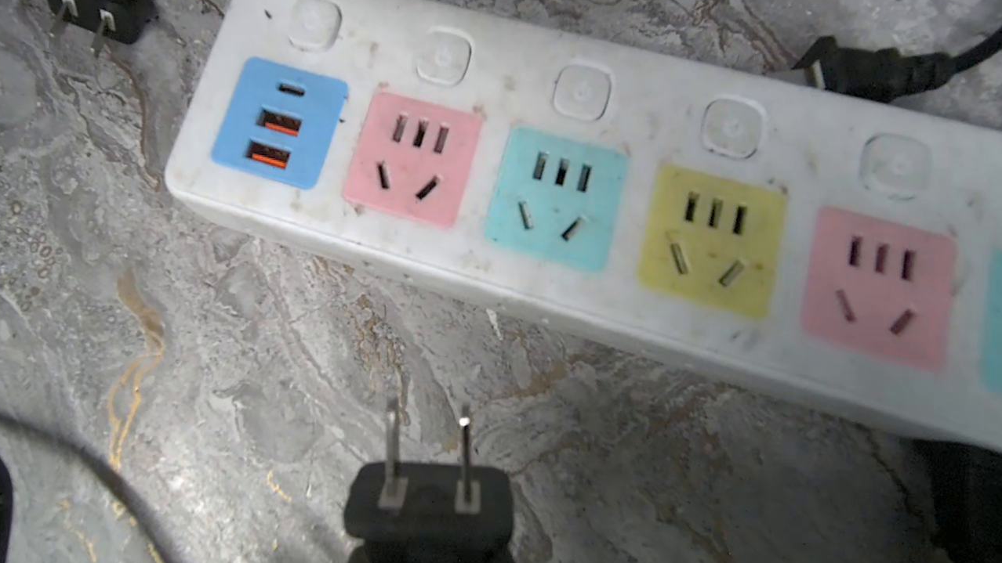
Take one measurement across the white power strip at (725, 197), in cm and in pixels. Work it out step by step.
Actual span ≈ 8.1 cm
Endpoints: (682, 364), (758, 75)
Span in the image = √((758 − 682)² + (364 − 75)²) = 299 px
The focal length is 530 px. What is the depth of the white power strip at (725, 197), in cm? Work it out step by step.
Distance = focal length × actual span ÷ span in the image = 530 × 8.1 ÷ 299 = 14.4 cm
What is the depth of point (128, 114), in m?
0.20
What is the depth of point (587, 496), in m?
0.16
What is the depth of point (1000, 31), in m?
0.17
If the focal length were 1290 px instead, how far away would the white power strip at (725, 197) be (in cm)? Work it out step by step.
Distance = focal length × actual span ÷ span in the image = 1290 × 8.1 ÷ 299 = 34.9 cm
